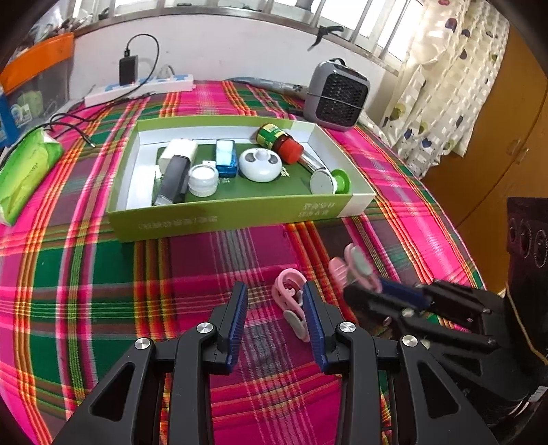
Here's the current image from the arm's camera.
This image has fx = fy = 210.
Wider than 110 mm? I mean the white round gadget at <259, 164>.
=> No.
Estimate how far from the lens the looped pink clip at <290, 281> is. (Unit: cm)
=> Relative to the camera, the looped pink clip at <290, 281> sits at a depth of 14.5 cm.
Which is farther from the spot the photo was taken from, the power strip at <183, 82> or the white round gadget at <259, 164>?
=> When the power strip at <183, 82> and the white round gadget at <259, 164> are compared by camera distance, the farther is the power strip.
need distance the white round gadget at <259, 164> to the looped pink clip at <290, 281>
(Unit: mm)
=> Straight-line distance, the white round gadget at <259, 164> to the looped pink clip at <290, 281>: 121 mm.
